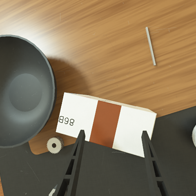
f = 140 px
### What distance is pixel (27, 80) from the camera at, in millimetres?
The depth is 277mm.

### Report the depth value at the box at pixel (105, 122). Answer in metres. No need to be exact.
Close to 0.15m.

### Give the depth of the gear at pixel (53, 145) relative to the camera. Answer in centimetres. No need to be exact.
26cm from the camera.

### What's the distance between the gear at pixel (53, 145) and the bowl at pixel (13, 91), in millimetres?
About 133mm.

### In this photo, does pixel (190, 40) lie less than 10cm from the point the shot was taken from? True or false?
False.

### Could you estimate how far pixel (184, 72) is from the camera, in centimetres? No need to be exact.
Estimated at 21cm.

